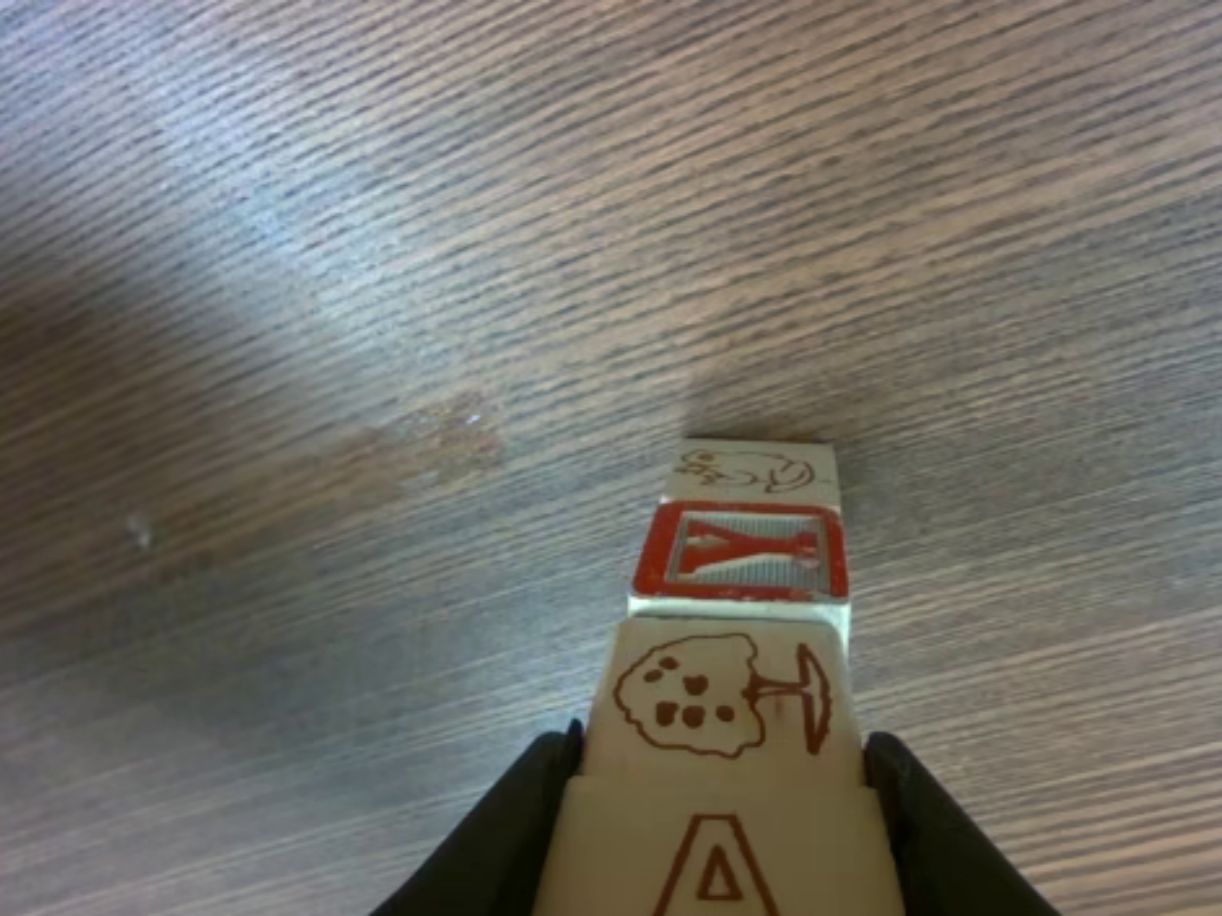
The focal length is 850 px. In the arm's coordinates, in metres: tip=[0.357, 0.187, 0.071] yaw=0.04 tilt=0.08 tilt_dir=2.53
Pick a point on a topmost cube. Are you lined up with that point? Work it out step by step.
Topmost cube: at (717, 870)
Where the gripper would land: (750, 489)
Error right in the picture ≈ 0.001 m
Error up in the picture ≈ 0.010 m (measured in the arm's xy plane; from this camera angle, the point appears below the landing spot)
Picture right, in the arm's axes = (cos(yaw), sin(yaw)) = (cos(0.04), sin(0.04)) = (0.999, 0.040)
Picture up, in the arm's axes = (-sin(yaw), cos(yaw)) = (-0.040, 0.999)
Move = error right · picture right + error up · picture up = 0.001 · (0.999, 0.040) + 0.010 · (-0.040, 0.999) = (0.001, 0.010) m
Target = tip + move = (0.357, 0.187) + (0.001, 0.010) = (0.358, 0.197) m
Distance to move = √(0.001² + 0.010²) = 0.010 m
Lined up (within 0.02 m)? 0.010 < 0.02, so yes
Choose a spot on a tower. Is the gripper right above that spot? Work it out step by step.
Tower: at (743, 551)
Where the gripper would land: (750, 489)
Error right in the picture ≈ 0.001 m
Error up in the picture ≈ 0.011 m (measured in the arm's xy plane; from this camera angle, the point appears below the landing spot)
Picture right, in the arm's axes = (cos(yaw), sin(yaw)) = (cos(0.04), sin(0.04)) = (0.999, 0.040)
Picture up, in the arm's axes = (-sin(yaw), cos(yaw)) = (-0.040, 0.999)
Move = error right · picture right + error up · picture up = 0.001 · (0.999, 0.040) + 0.011 · (-0.040, 0.999) = (0.001, 0.011) m
Target = tip + move = (0.357, 0.187) + (0.001, 0.011) = (0.358, 0.198) m
Distance to move = √(0.001² + 0.011²) = 0.011 m
Lined up (within 0.02 m)? 0.011 < 0.02, so yes
